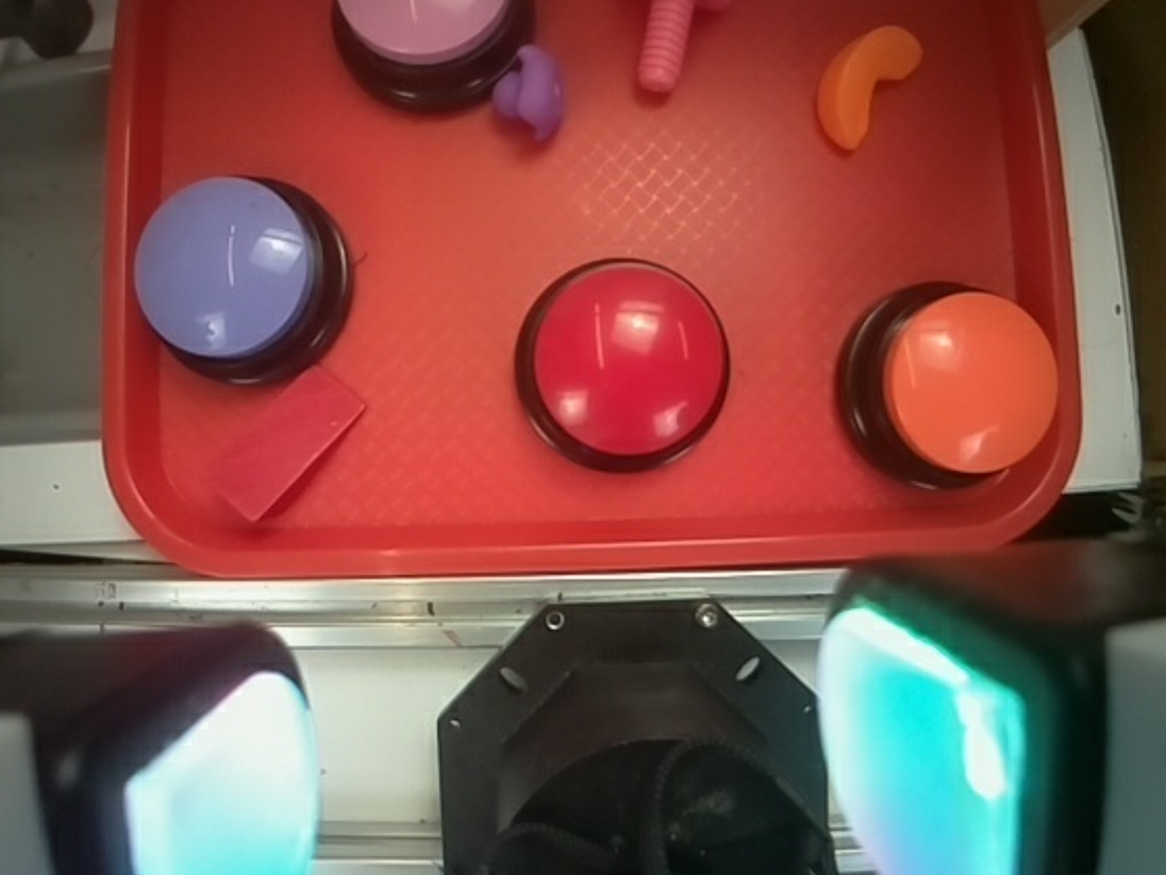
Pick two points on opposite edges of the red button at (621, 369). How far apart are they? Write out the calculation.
Physical span ≈ 8.5 cm
Endpoints: (621, 261), (621, 471)
Span in pixels = 471 - 261 = 210 px
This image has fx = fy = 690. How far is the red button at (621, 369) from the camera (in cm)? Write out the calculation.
Depth = focal length × physical span / span in pixels = 690 × 8.5 / 210 = 27.9 cm
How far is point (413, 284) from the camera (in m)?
0.297
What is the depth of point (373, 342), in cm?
29.5
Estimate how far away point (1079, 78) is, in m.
0.307
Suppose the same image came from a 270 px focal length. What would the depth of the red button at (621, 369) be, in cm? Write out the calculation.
Depth = focal length × physical span / span in pixels = 270 × 8.5 / 210 = 10.9 cm
